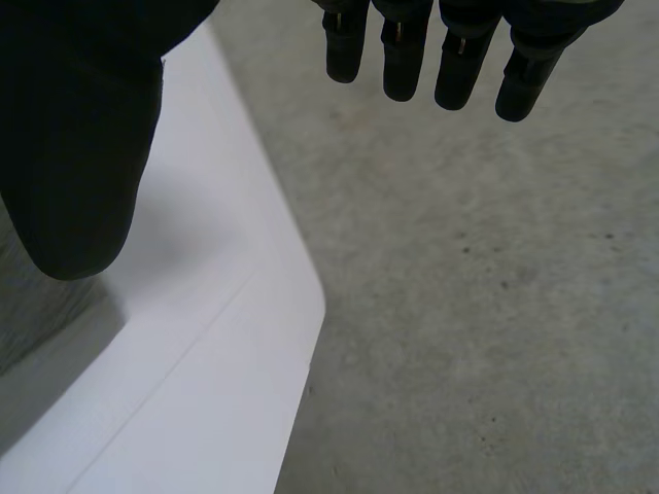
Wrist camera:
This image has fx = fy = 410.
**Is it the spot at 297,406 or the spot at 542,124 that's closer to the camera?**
spot at 297,406

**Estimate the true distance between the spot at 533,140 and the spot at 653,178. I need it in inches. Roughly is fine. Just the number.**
6

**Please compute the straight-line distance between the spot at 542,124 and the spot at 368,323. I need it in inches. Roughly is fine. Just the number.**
14

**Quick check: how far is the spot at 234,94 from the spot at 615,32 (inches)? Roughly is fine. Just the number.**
18

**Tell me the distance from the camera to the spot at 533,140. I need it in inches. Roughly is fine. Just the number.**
20

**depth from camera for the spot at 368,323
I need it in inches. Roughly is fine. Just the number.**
24

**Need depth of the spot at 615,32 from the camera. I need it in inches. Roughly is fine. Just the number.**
18

